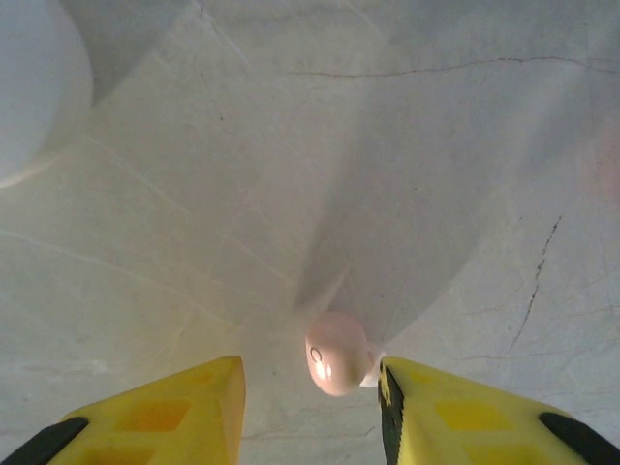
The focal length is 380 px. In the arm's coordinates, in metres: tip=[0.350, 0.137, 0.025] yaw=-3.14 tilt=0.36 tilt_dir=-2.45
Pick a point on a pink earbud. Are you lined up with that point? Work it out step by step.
Pink earbud: pixel (343, 360)
Spot straight below the gripper: (307, 368)
Error right in the picture ≈ 0.009 m
Error up in the picture ≈ 0.003 m
Picture right, in the arm's axes = (cos(yaw), sin(yaw)) = (cos(-3.14), sin(-3.14)) = (-1.000, -0.002)
Picture up, in the arm's axes = (-sin(yaw), cos(yaw)) = (0.002, -1.000)
Move = error right × picture right + error up × picture up = 0.009 × (-1.000, -0.002) + 0.003 × (0.002, -1.000) = (-0.009, -0.003) m
Target = tip + move = (0.350, 0.137) + (-0.009, -0.003) = (0.341, 0.134) m
Length of the move = √((-0.009)² + (-0.003)²) = 0.009 m
Lined up (within 0.02 m)? 0.009 < 0.02, so yes
